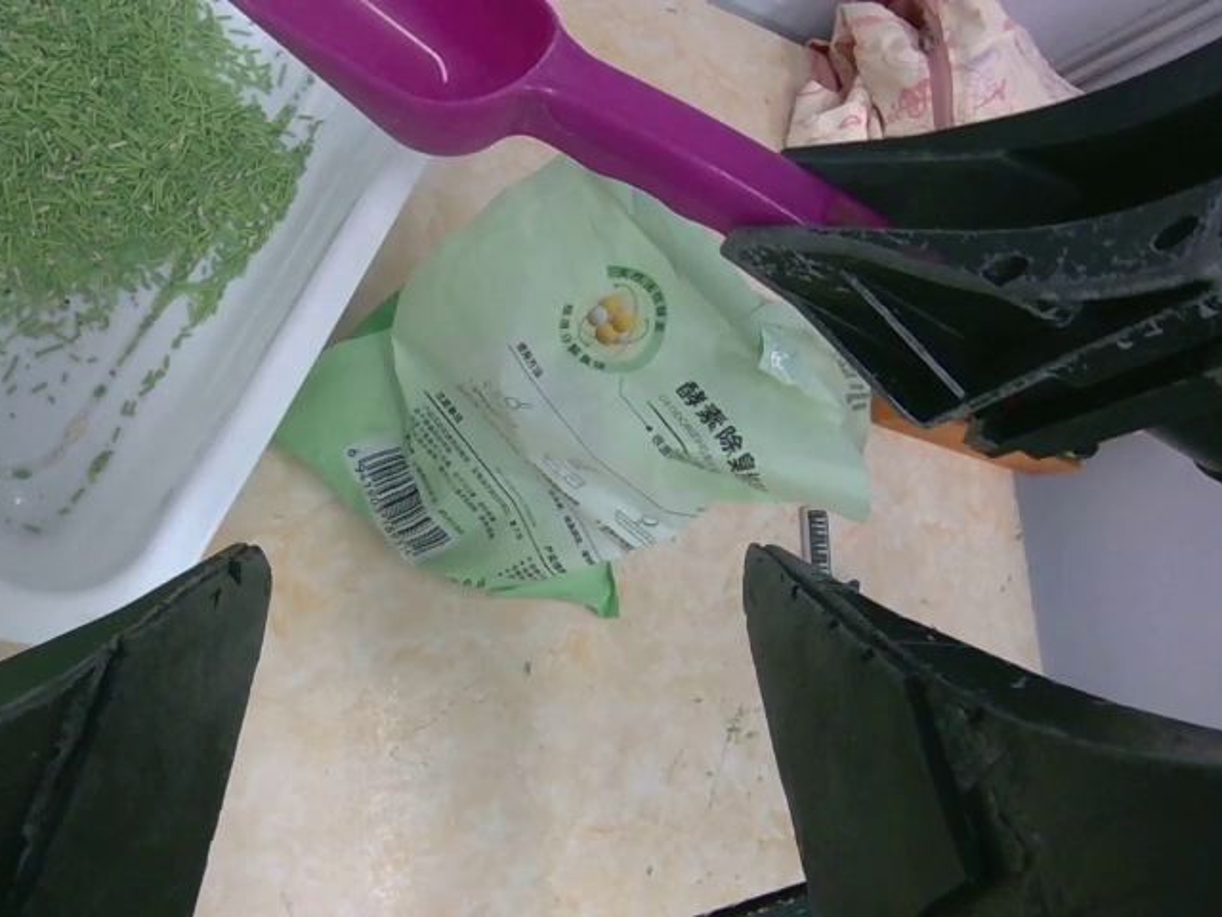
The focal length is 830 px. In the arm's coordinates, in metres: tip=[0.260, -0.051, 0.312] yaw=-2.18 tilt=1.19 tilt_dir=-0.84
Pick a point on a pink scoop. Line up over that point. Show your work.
Pink scoop: at (464, 71)
Going straight down, the gripper lands at: (207, 637)
Gap right in the picture: about 0.020 m
Gap up in the picture: about 0.159 m
Picture right, in the arm's axes = (cos(yaw), sin(yaw)) = (cos(-2.18), sin(-2.18)) = (-0.572, -0.820)
Picture up, in the arm's axes = (-sin(yaw), cos(yaw)) = (0.820, -0.572)
Move = gap right * picture right + gap up * picture up = 0.020 * (-0.572, -0.820) + 0.159 * (0.820, -0.572) = (0.119, -0.107) m
New position = tip + move = (0.260, -0.051) + (0.119, -0.107) = (0.379, -0.158) m
Length of the move = sqrt(0.119^2 + (-0.107)^2) = 0.160 m
Already lined up (within 0.02 m)? 0.160 >= 0.02, so no
